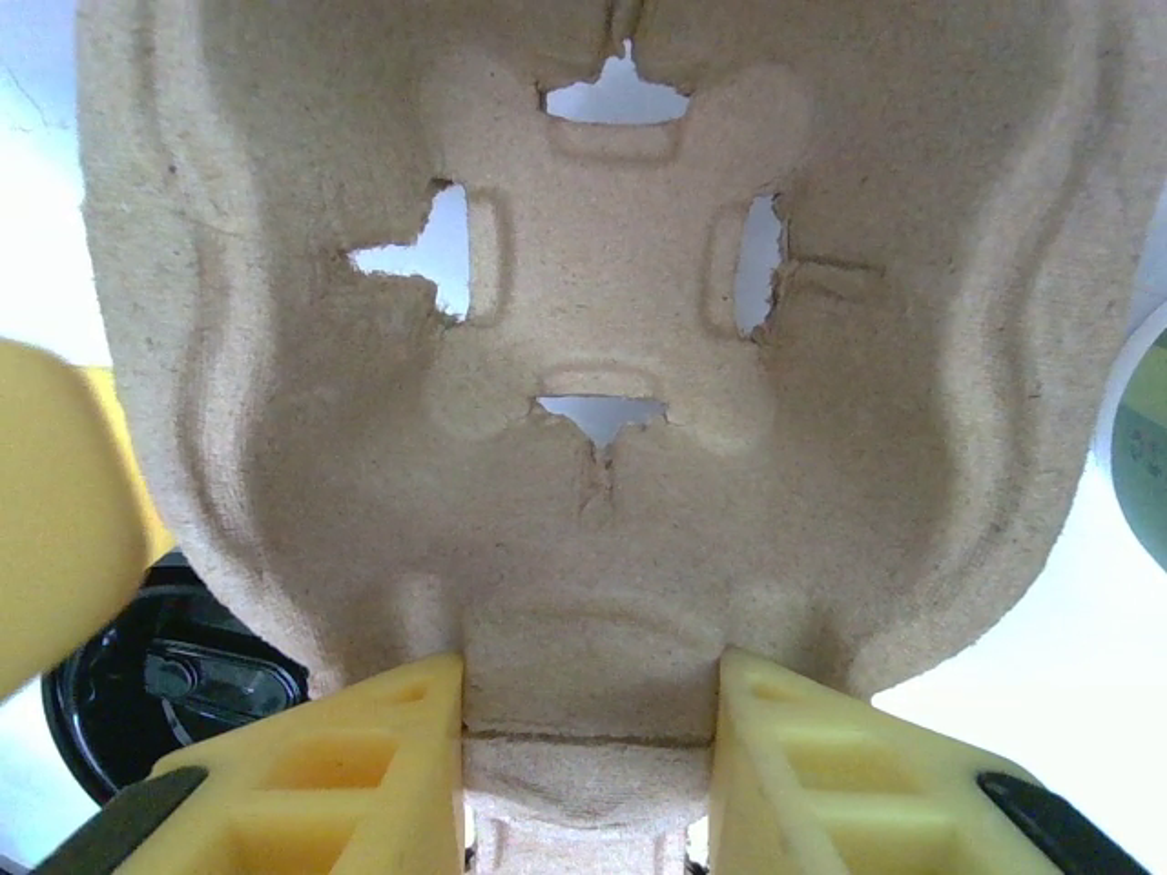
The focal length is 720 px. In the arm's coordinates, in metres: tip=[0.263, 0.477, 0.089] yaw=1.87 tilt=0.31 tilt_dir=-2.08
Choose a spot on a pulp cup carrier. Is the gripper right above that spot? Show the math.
Pulp cup carrier: at (602, 531)
Where the gripper would land: (590, 693)
Offset right in the image ~ 0.000 m
Offset up in the image ~ 0.021 m
Image right, in the arm's axes = (cos(yaw), sin(yaw)) = (cos(1.87), sin(1.87)) = (-0.295, 0.956)
Image up, in the arm's axes = (-sin(yaw), cos(yaw)) = (-0.956, -0.295)
Move = offset right * image right + offset up * image up = 0.000 * (-0.295, 0.956) + 0.021 * (-0.956, -0.295) = (-0.020, -0.006) m
Target = tip + move = (0.263, 0.477) + (-0.020, -0.006) = (0.243, 0.471) m
Length of the move = sqrt((-0.020)**2 + (-0.006)**2) = 0.021 m
Lined up (within 0.02 m)? 0.021 >= 0.02, so no
